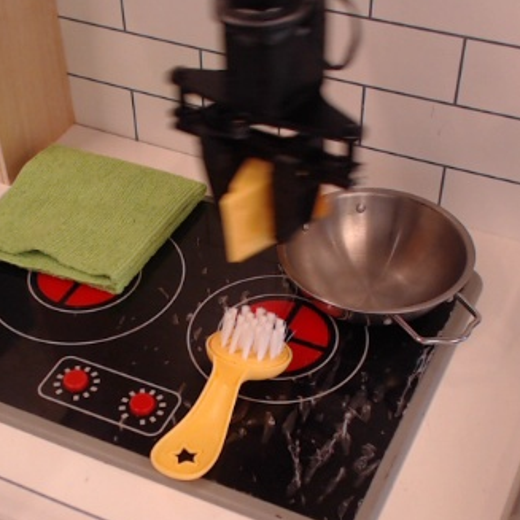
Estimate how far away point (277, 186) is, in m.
0.45
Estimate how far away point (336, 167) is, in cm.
43.0
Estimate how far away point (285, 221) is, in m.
0.46
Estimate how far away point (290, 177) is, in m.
0.44
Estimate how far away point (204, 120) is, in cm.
45.5
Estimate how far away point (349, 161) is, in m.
0.43
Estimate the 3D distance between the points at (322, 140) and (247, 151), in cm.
3.9
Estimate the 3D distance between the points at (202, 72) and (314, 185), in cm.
7.5
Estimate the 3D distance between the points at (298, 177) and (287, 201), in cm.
1.6
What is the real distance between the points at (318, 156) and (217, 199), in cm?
6.3
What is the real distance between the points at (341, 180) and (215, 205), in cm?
7.5
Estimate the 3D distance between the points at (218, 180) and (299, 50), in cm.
7.6
